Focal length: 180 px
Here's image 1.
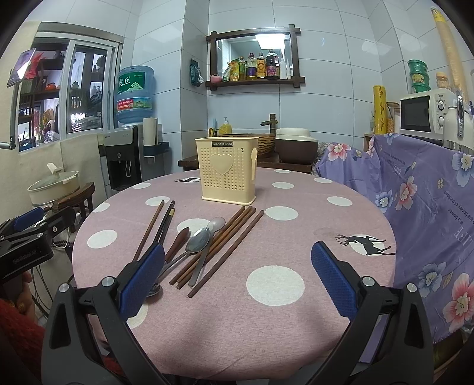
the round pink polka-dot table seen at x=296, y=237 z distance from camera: 0.294 meters
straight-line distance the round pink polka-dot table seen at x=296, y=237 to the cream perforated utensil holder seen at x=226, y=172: 0.216 meters
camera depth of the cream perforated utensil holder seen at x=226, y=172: 0.419 meters
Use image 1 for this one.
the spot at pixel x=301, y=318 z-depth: 0.145 meters
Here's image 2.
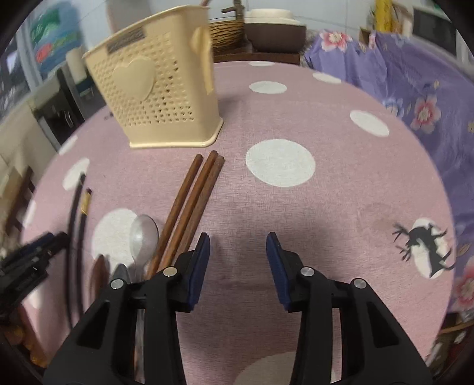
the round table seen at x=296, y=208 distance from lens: 0.147 meters
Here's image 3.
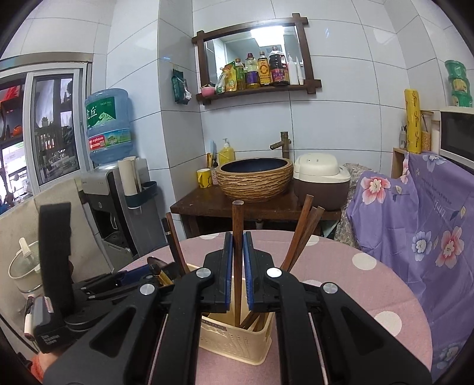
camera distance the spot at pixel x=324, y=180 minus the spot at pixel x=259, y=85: -0.323 meters
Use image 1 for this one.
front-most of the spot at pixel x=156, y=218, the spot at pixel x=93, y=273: The spot at pixel x=93, y=273
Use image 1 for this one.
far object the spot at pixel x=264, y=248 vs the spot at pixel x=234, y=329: The spot at pixel x=264, y=248
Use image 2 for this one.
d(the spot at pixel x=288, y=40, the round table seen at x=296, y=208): 0.648 meters
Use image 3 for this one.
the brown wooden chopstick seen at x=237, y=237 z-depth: 0.119 meters
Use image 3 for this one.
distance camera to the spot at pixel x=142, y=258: 0.483 meters
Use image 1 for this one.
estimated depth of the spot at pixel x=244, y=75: 1.182 meters
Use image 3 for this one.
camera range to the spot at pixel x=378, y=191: 0.549 meters
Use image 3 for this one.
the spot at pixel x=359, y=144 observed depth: 0.912 meters
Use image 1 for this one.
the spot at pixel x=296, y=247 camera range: 0.267 meters
